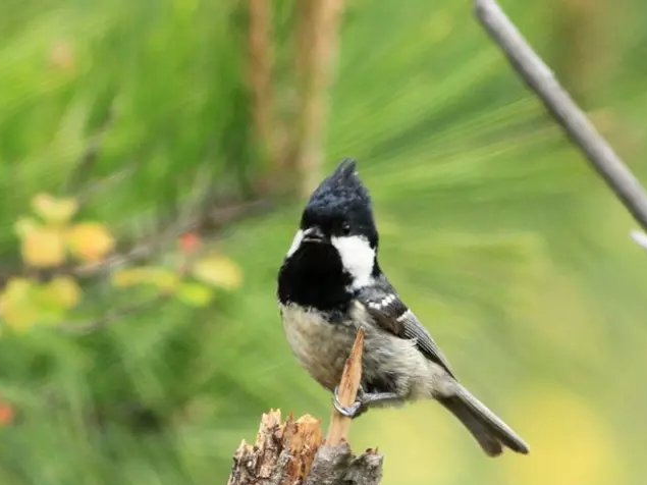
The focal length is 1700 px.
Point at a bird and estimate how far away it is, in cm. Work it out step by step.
Location: (371, 304)
Opposite edges: (300, 220), (487, 454)
Apparent size = sqrt((487 - 300)^2 + (454 - 220)^2) = 300 px
Physical size ≈ 9.6 cm
Depth = focal length * physical size / apparent size = 1700 * 9.6 / 300 = 54.4 cm
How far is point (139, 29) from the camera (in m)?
0.59
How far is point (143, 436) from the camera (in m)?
0.60
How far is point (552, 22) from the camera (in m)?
0.57
